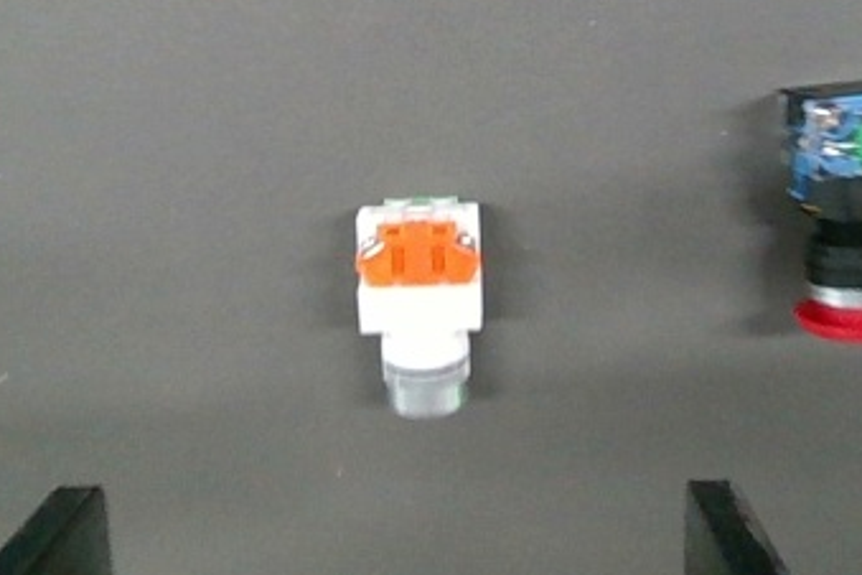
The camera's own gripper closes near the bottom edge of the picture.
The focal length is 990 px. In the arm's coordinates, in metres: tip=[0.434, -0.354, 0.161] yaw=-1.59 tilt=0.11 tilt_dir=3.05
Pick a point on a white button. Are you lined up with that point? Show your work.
White button: pixel (418, 293)
Going straight down, the gripper lands at: (430, 302)
Error right in the image ≈ -0.003 m
Error up in the image ≈ 0.003 m
Image right, in the arm's axes = (cos(yaw), sin(yaw)) = (cos(-1.59), sin(-1.59)) = (-0.019, -1.000)
Image up, in the arm's axes = (-sin(yaw), cos(yaw)) = (1.000, -0.019)
Move = error right · image right + error up · image up = -0.003 · (-0.019, -1.000) + 0.003 · (1.000, -0.019) = (0.003, 0.003) m
Target = tip + move = (0.434, -0.354) + (0.003, 0.003) = (0.437, -0.351) m
Distance to move = √(0.003² + 0.003²) = 0.004 m
Lined up (within 0.02 m)? 0.004 < 0.02, so yes
